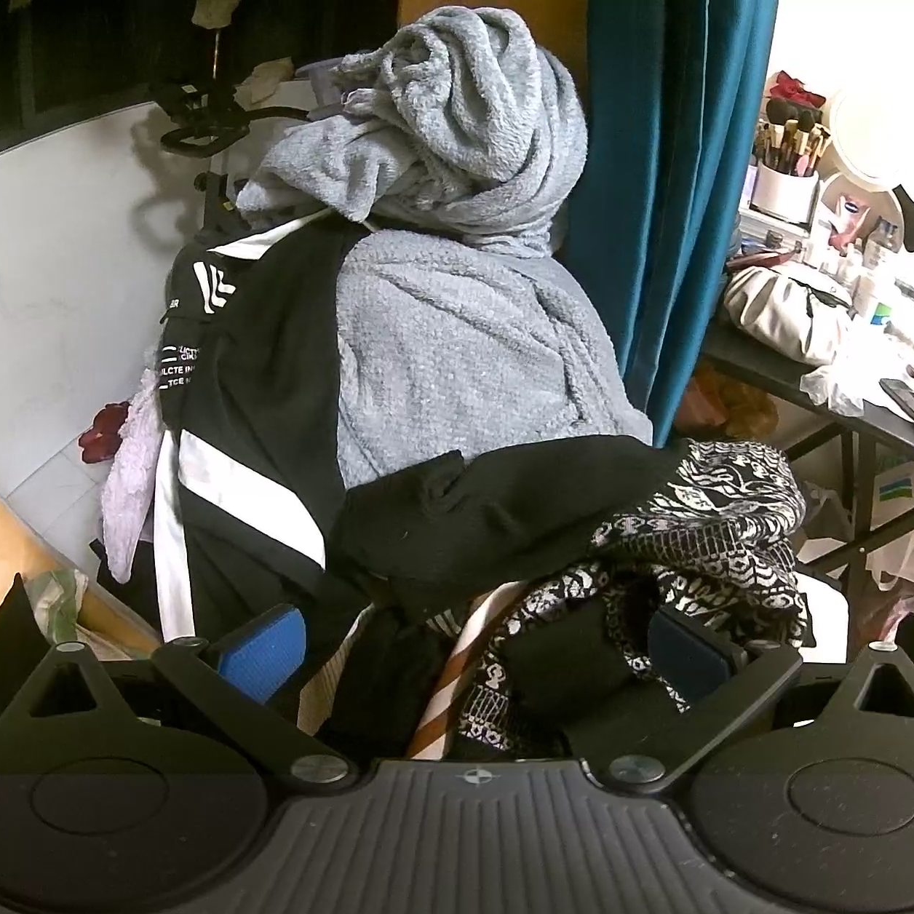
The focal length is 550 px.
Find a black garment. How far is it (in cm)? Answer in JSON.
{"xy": [447, 527], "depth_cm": 40.9}
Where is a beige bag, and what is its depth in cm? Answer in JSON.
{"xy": [799, 320], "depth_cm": 62.9}
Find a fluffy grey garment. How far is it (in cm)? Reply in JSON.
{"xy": [467, 349], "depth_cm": 46.4}
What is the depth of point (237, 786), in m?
0.05
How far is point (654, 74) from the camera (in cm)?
38.3
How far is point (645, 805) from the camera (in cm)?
5.3
